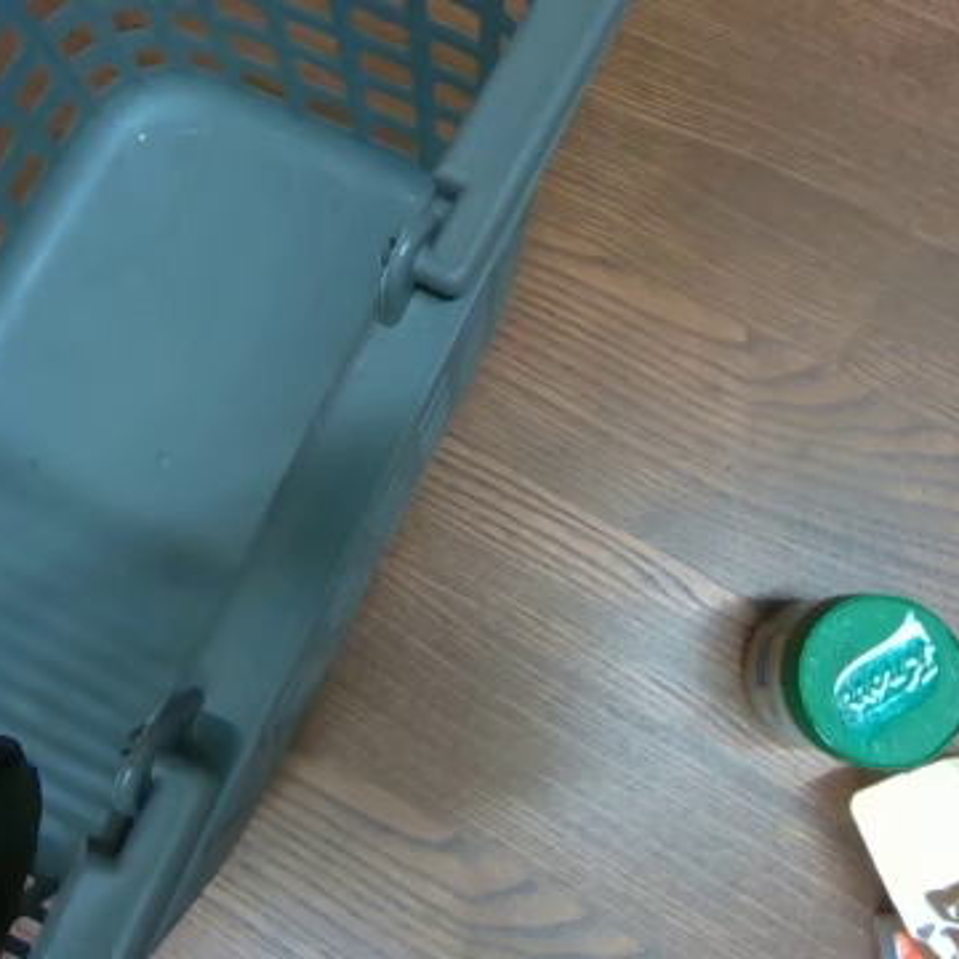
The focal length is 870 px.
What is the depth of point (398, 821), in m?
0.40
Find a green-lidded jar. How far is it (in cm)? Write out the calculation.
Location: (853, 656)
Edges: (856, 595), (856, 763)
Size in pixels = 763 - 595 = 168 px
True size: about 6.2 cm
Distance from the camera = focal length * true size / size in pixels = 870 * 6.2 / 168 = 32.1 cm
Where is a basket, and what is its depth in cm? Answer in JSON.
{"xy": [83, 249], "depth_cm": 44.2}
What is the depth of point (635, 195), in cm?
45.4
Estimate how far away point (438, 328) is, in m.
0.16
